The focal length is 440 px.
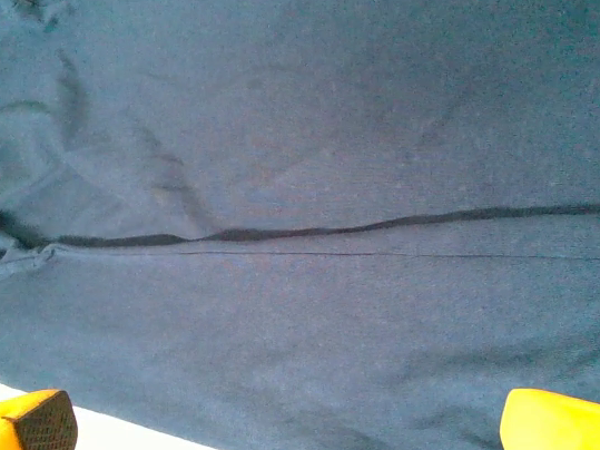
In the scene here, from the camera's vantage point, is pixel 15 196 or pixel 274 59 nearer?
pixel 274 59

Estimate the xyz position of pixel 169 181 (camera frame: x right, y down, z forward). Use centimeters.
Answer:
(-8.0, -2.7, 26.6)

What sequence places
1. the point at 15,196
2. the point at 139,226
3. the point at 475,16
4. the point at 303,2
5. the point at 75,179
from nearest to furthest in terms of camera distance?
the point at 475,16, the point at 303,2, the point at 139,226, the point at 75,179, the point at 15,196

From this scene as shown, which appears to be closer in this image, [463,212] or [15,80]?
[463,212]

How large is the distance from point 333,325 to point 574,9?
171 mm

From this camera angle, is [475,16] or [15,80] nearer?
[475,16]

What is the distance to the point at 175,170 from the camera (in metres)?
0.27

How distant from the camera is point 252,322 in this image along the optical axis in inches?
9.58

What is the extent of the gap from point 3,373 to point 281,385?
255mm

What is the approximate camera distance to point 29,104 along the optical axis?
0.32m

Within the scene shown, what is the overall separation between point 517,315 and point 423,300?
0.04 metres

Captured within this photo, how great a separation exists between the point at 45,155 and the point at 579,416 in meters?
0.34

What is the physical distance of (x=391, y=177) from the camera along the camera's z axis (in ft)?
0.69

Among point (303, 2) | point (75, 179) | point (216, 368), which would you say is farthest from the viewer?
point (75, 179)

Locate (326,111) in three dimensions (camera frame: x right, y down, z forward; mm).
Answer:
(13, -57, 225)

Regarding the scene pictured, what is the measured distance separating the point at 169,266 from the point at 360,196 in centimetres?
12.7

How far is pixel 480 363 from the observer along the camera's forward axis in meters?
0.20

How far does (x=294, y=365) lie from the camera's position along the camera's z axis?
0.764ft

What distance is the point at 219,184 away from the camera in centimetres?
25.2

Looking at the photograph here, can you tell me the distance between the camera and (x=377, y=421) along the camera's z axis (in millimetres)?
214

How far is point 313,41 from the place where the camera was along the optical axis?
0.23 m

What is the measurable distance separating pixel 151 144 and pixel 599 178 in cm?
23.4

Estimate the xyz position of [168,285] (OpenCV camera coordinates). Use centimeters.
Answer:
(-8.1, 3.8, 26.8)
